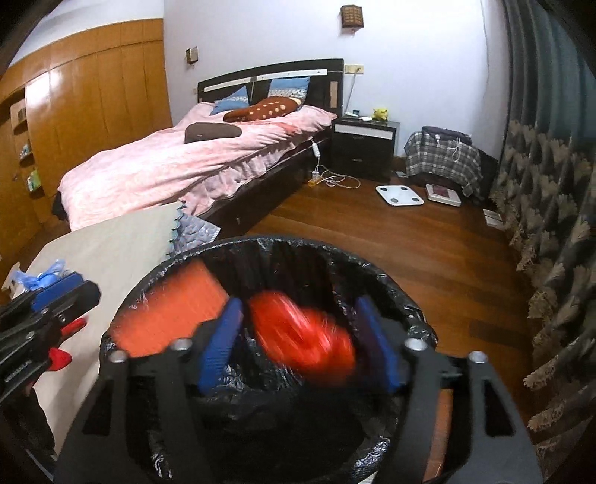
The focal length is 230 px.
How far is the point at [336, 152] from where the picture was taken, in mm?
1729 mm
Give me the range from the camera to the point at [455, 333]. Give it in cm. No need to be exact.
68 cm
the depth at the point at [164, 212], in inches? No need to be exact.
18 in
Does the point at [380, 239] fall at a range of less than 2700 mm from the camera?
Yes
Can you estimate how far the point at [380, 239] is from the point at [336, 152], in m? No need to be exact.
0.93 m
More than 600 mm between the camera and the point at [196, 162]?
Yes
